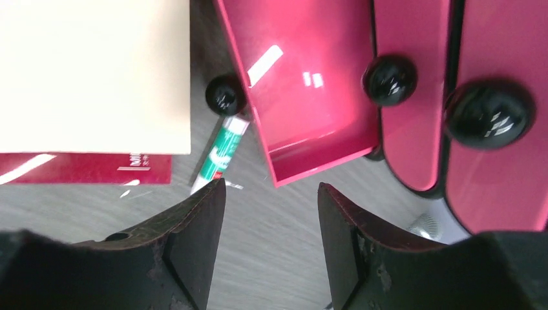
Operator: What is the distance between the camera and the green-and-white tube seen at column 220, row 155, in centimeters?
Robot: 23.1 centimeters
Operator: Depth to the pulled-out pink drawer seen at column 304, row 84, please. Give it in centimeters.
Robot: 24.2 centimeters
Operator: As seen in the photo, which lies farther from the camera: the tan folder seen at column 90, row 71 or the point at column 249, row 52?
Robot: The point at column 249, row 52
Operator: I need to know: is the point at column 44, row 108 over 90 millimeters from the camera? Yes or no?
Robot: Yes
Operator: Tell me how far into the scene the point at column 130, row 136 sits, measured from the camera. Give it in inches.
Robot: 7.3 inches
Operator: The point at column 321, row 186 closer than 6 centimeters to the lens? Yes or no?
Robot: No
